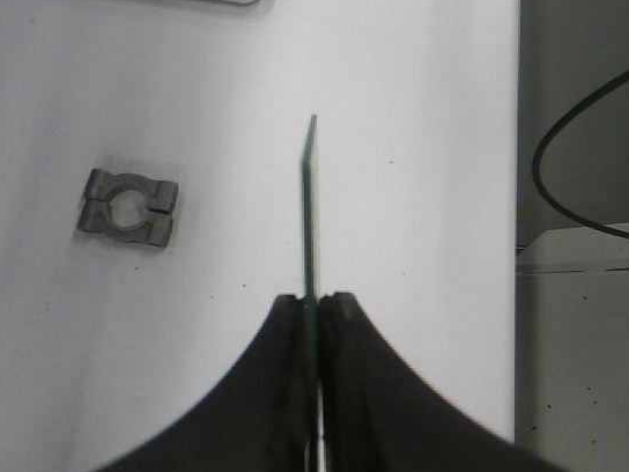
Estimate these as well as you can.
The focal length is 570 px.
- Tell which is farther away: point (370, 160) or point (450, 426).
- The more distant is point (370, 160).
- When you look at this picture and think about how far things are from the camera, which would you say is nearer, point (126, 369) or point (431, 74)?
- Point (126, 369).
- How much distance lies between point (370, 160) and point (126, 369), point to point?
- Just about 7.5 inches.
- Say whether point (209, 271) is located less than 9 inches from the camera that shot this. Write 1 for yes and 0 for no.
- 0
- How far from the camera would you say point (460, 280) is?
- Somewhere near 13.7 inches.
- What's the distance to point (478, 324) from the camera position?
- Close to 13.5 inches.
